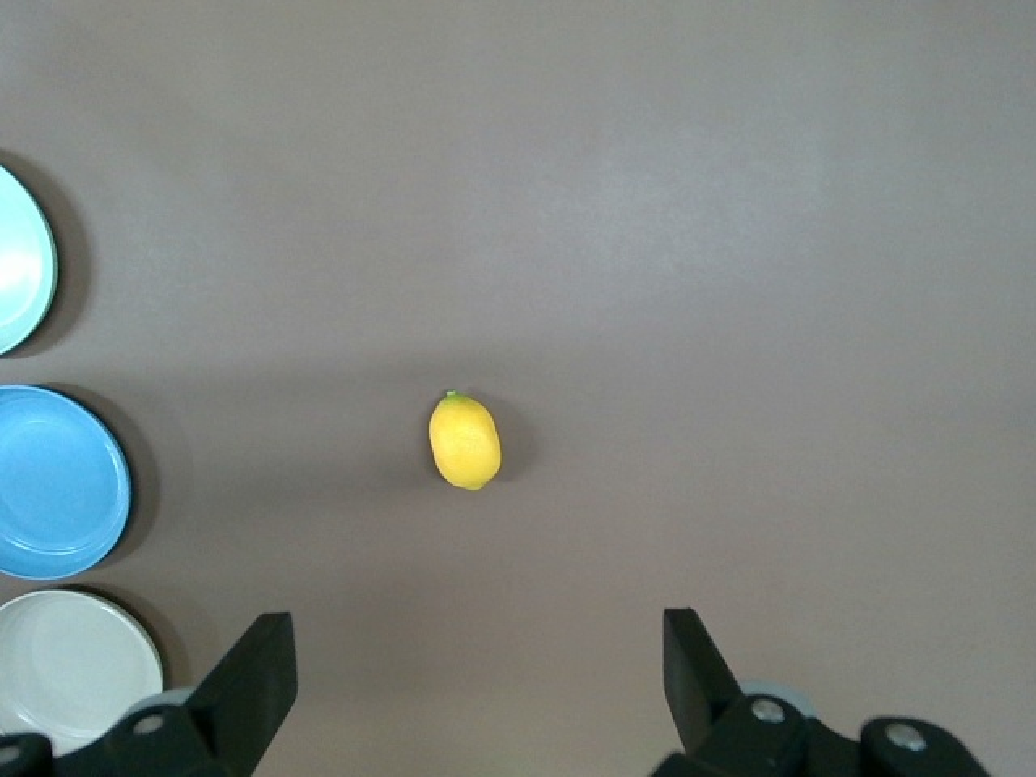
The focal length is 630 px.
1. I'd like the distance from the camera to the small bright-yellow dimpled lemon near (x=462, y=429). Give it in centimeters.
54.9 cm.
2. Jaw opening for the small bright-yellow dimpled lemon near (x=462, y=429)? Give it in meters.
0.057 m.
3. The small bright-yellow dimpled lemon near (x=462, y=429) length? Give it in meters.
0.092 m.
